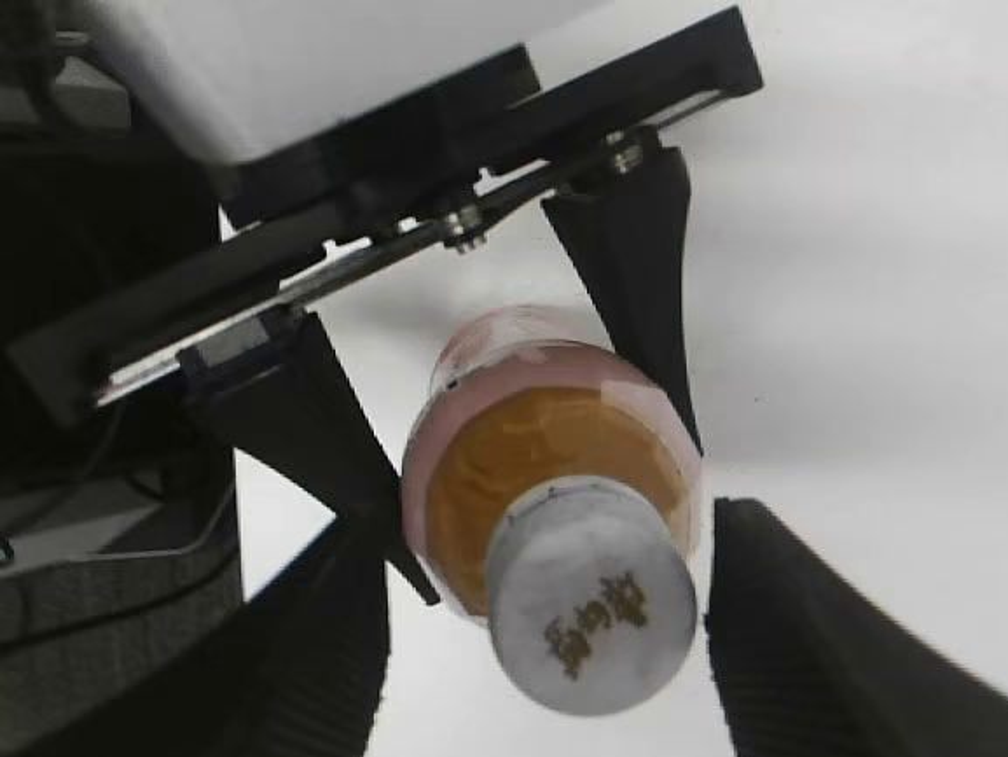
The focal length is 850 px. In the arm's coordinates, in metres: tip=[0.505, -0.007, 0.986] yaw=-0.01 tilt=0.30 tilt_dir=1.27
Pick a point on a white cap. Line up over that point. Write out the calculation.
White cap: at (593, 612)
Spot straight below the gripper: (554, 567)
Error right in the picture ≈ 0.004 m
Error up in the picture ≈ -0.003 m
Picture right, in the arm's axes = (cos(yaw), sin(yaw)) = (cos(-0.01), sin(-0.01)) = (1.000, -0.010)
Picture up, in the arm's axes = (-sin(yaw), cos(yaw)) = (0.010, 1.000)
Move = error right × picture right + error up × picture up = 0.004 × (1.000, -0.010) + (-0.003) × (0.010, 1.000) = (0.004, -0.003) m
Target = tip + move = (0.505, -0.007) + (0.004, -0.003) = (0.509, -0.010) m
Length of the move = √(0.004² + (-0.003)²) = 0.005 m
Already lined up (within 0.02 m)? 0.005 < 0.02, so yes
